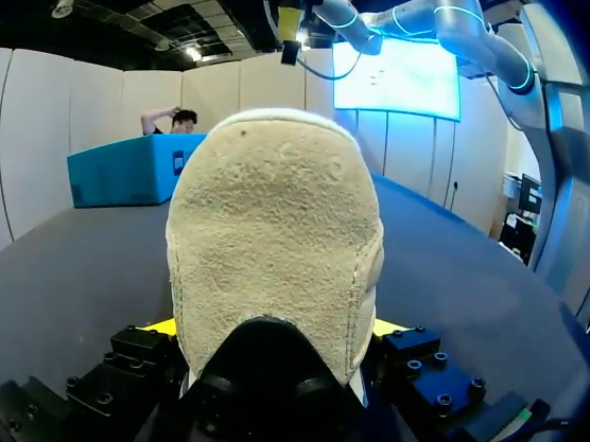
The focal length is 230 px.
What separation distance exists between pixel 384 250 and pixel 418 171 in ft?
7.13

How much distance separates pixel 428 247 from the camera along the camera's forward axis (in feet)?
0.87

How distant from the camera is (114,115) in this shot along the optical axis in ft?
5.25

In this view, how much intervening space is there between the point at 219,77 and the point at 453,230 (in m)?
2.77

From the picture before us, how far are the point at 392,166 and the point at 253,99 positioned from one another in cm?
162.1

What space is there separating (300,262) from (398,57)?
191.7 cm

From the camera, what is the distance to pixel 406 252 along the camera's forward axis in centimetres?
24.9

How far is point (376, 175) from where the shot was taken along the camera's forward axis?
0.88m

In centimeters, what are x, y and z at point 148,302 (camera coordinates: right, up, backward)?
(-11.5, -6.4, -14.1)

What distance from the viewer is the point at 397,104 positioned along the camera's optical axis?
139.7 cm

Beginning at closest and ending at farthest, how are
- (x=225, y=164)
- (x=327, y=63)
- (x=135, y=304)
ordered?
(x=225, y=164), (x=135, y=304), (x=327, y=63)

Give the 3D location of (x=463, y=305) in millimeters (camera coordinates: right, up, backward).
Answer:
(157, -74, -152)

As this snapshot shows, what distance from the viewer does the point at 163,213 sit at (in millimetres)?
340

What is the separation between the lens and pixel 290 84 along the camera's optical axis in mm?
1989

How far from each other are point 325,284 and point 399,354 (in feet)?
0.13

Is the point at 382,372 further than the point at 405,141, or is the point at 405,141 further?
the point at 405,141

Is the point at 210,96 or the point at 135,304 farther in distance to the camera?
the point at 210,96

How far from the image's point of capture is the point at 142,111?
1908 millimetres

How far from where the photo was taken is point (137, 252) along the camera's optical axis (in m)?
0.21

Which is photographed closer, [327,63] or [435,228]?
[435,228]

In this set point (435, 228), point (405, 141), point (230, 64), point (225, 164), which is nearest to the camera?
point (225, 164)

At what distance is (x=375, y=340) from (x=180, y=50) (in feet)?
17.13

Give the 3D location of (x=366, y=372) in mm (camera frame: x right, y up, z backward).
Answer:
(31, -61, -74)
